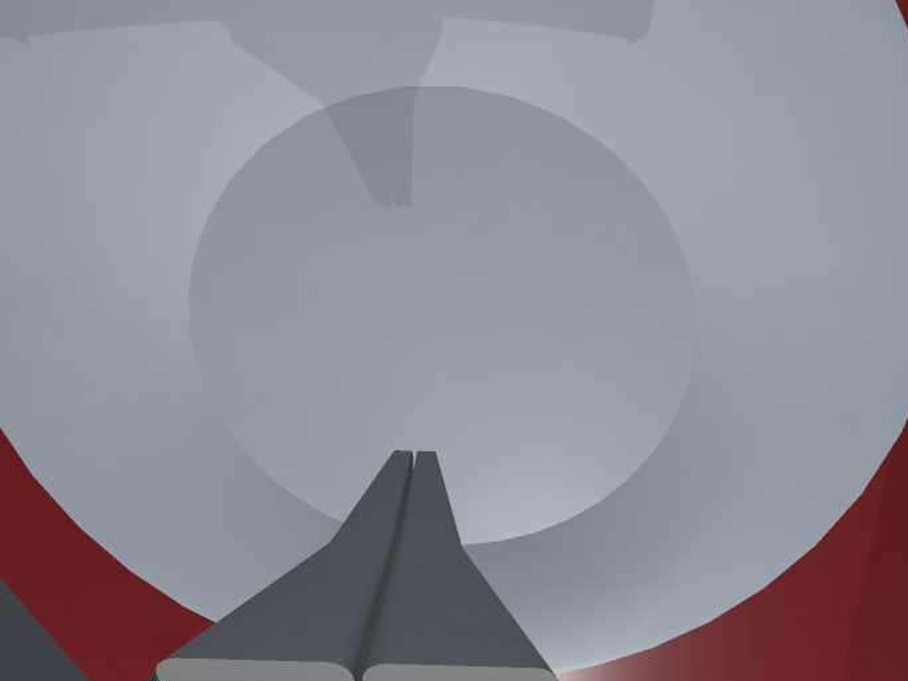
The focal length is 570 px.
[request] Tell me the sideways distance I'd have to cover to line up with the point at column 148, row 210. Report lengths in millimetres.
[reply] 61 left
[request] How much reach is still needed along the approach axis to get level with the point at column 202, row 612 (millimetres)?
[reply] 34
[request] what in-plane offset gets the end effector aligned with the plate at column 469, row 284 in the wrist cam view
Report lengths in millimetres.
[reply] 9 right / 20 up
[request] How far away from the viewer does the plate sit (millimetres)?
[reply] 134
